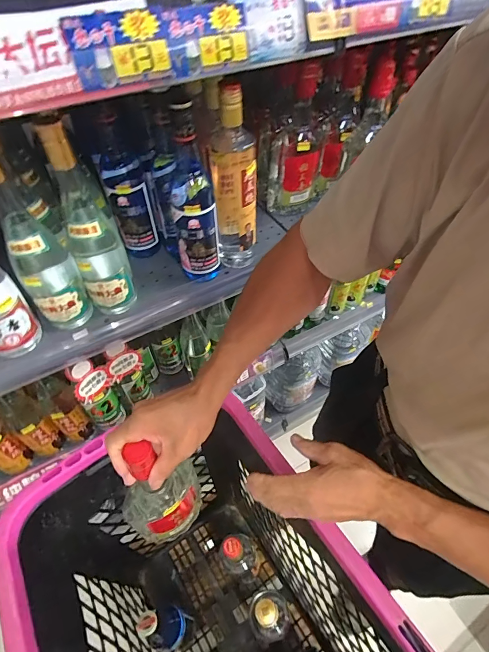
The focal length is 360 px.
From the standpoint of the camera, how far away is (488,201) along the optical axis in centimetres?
21.8

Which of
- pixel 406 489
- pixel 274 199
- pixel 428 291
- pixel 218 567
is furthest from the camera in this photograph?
pixel 218 567

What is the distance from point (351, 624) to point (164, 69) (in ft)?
2.385

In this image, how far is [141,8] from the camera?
1.021 feet

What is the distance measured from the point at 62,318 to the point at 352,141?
55.3 cm

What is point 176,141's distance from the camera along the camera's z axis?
1.469 feet

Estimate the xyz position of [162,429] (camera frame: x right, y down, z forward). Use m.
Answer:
(-0.086, 0.107, 0.374)

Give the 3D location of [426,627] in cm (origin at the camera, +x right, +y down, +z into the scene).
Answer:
(50.7, 83.9, 99.7)

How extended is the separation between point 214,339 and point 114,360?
21.2 centimetres

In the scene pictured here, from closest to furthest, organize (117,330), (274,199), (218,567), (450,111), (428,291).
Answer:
(450,111)
(428,291)
(117,330)
(274,199)
(218,567)

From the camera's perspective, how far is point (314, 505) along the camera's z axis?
0.361 m

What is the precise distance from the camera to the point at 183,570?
0.802m

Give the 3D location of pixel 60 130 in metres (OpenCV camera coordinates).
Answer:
(-0.191, -0.203, 0.373)

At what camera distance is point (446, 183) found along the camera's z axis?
0.243m

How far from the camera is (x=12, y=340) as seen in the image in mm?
489

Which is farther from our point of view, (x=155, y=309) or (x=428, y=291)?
(x=155, y=309)

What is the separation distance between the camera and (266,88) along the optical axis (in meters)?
0.604

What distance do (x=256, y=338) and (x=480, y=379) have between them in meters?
0.209

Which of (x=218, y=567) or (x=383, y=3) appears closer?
(x=383, y=3)

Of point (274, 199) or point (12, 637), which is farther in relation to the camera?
point (274, 199)

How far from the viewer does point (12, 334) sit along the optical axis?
1.582ft

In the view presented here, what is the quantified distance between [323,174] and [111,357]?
0.542 metres

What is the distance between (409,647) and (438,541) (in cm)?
15.8
